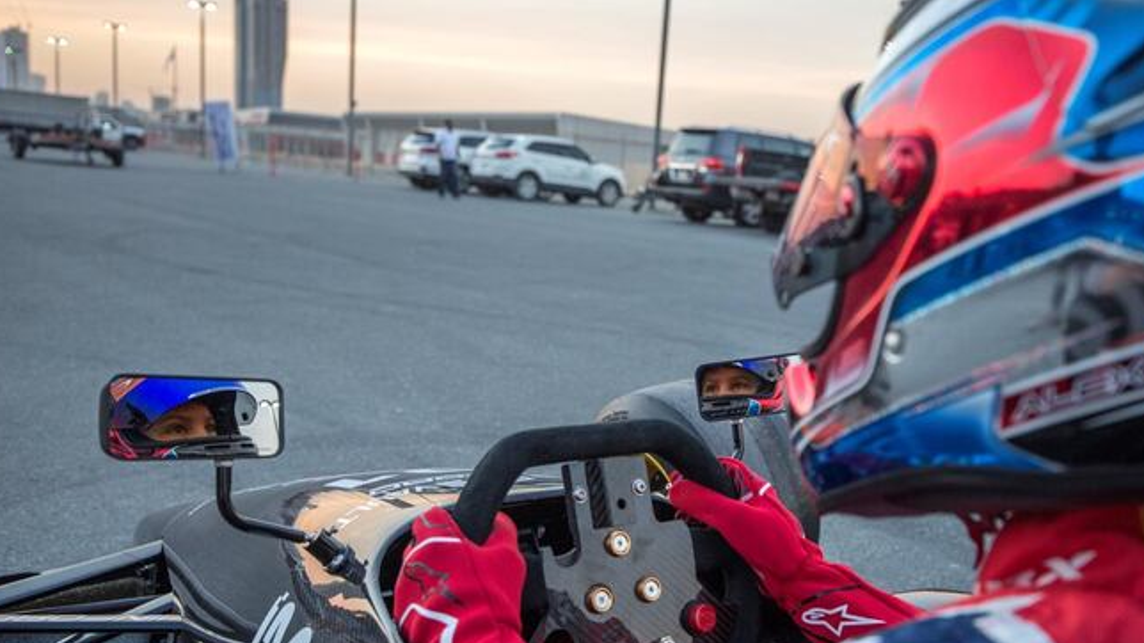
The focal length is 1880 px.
In camera coordinates, the mirror housing at (190,418) has a depth of 1.59 metres.
In the real world, the longest dimension of the mirror housing at (190,418) is about 0.15 metres.
